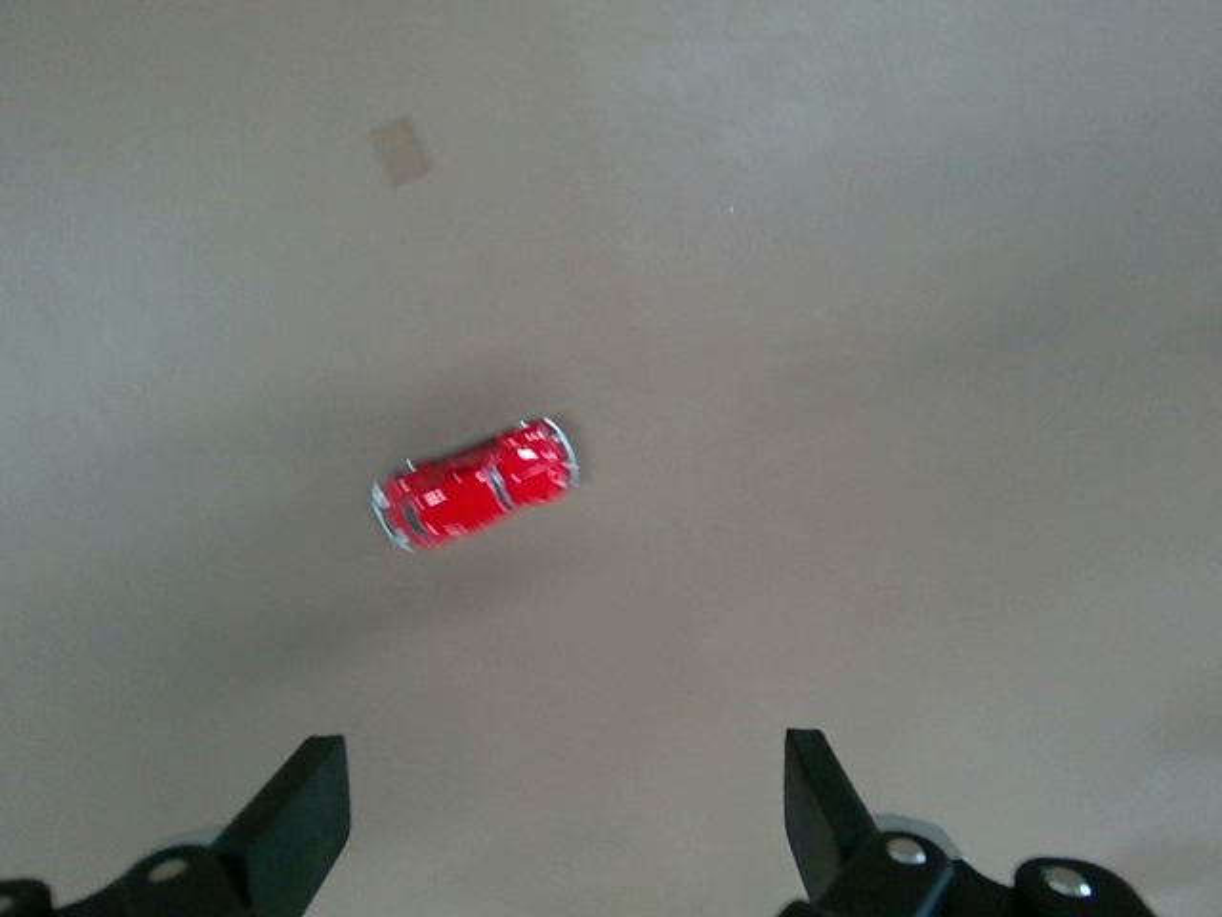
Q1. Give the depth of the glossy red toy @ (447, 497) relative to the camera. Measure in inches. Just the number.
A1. 16.2

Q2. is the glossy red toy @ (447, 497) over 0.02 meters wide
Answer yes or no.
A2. yes

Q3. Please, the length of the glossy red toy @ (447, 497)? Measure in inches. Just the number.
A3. 4.7

